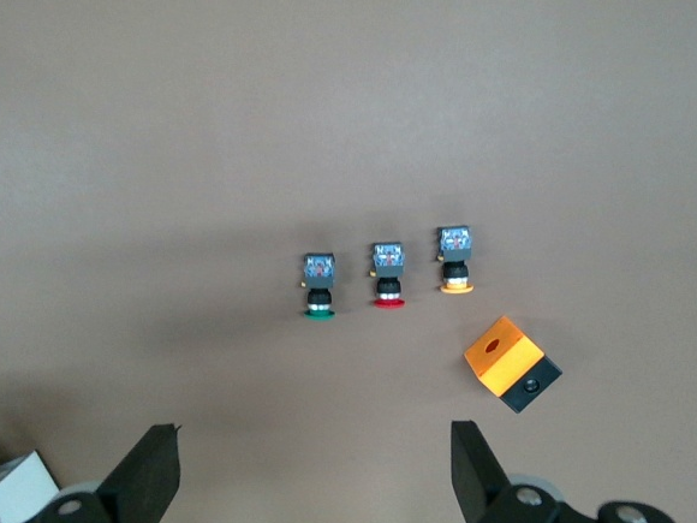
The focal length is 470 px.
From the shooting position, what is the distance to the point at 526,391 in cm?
52.5

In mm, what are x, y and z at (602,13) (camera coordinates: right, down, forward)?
(283, -276, 514)

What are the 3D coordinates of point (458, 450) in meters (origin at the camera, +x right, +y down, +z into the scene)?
(0.033, 0.057, 0.139)

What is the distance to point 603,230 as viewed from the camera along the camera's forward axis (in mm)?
563

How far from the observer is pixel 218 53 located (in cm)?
52.5

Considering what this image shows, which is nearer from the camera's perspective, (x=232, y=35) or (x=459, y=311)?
(x=232, y=35)

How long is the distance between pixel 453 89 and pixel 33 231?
0.535m

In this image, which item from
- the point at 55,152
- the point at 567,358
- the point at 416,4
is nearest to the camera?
the point at 416,4

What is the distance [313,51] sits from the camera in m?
0.523

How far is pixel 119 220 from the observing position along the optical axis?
564mm

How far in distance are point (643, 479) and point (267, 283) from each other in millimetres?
573

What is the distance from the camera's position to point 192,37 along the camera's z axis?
1.709ft

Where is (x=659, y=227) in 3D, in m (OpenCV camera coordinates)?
(0.377, -0.041, 0.561)

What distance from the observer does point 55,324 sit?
0.589 meters

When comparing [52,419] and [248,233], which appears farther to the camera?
[52,419]

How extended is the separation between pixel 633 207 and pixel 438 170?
24.1cm

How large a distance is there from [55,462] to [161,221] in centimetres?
37.2

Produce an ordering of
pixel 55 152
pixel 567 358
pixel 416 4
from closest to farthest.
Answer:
pixel 416 4 < pixel 55 152 < pixel 567 358

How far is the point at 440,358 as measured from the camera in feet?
1.959

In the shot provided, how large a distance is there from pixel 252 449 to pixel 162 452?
529 millimetres

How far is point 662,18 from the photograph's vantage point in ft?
1.689

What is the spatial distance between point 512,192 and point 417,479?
0.399 m

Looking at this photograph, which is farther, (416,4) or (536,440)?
(536,440)
